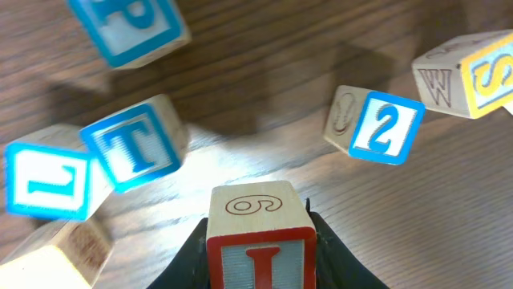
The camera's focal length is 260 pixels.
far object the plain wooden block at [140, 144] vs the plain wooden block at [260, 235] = plain wooden block at [140, 144]
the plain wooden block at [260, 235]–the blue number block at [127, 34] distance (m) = 0.08
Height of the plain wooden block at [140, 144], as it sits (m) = 0.03
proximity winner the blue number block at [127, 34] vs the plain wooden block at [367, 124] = blue number block
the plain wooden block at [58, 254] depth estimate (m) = 0.11
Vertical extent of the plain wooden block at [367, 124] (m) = 0.03
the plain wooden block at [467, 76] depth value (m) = 0.11
